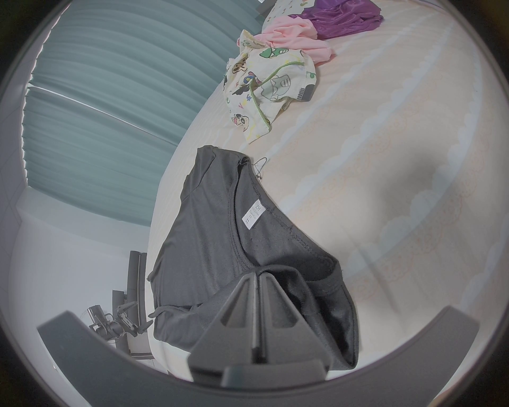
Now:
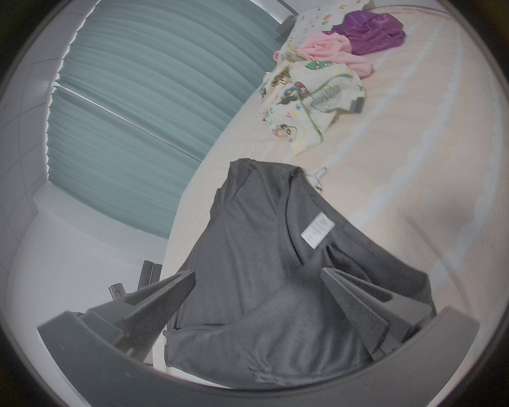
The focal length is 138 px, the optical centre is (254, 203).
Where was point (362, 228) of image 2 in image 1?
[288, 213]
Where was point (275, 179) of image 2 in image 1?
[229, 167]
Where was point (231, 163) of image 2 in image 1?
[198, 149]
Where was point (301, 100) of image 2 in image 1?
[253, 90]
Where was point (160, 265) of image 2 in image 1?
[145, 254]
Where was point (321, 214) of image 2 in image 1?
[257, 200]
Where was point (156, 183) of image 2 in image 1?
[134, 171]
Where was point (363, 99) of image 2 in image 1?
[313, 87]
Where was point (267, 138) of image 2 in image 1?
[229, 125]
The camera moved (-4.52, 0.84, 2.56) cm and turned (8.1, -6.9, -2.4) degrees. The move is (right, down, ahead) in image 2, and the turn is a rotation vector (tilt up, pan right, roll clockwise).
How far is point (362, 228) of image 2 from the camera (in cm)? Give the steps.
Match in image 1: (288, 213)
Lens distortion: too large to triangulate
Estimated depth ≈ 9.9 cm
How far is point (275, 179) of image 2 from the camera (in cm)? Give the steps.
Match in image 1: (229, 167)
Lens distortion: small
Without the rotation = (229, 167) rotated by (-8.1, 6.9, 2.4) degrees = (247, 187)
Parallax in x = 247 − 275 = -28 px
Pixels from centre = 247 − 254 = -7 px
Depth = (focal length × move right − pixels from centre × move ahead) / parallax = (138 × (-4.52) − (-7) × 2.56) / (-28) = (-623.76 − (-17.92)) / (-28) = -605.84 / (-28) = 21.6 cm
